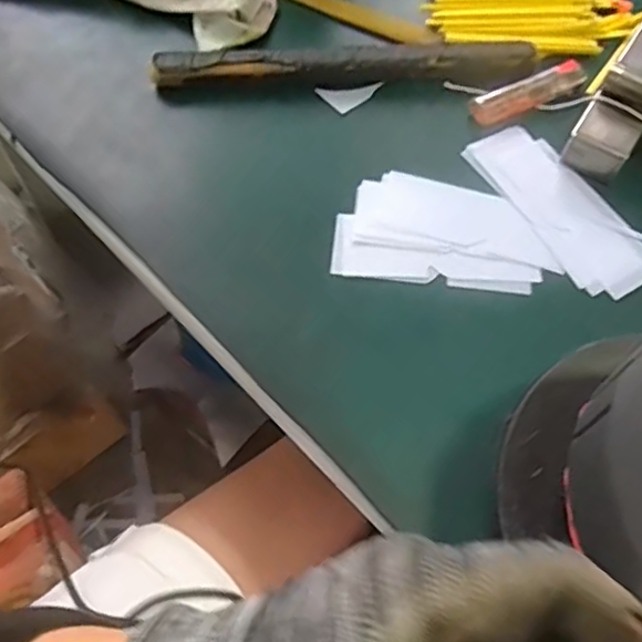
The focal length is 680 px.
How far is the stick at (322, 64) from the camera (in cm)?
46.9
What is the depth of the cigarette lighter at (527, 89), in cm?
46.7
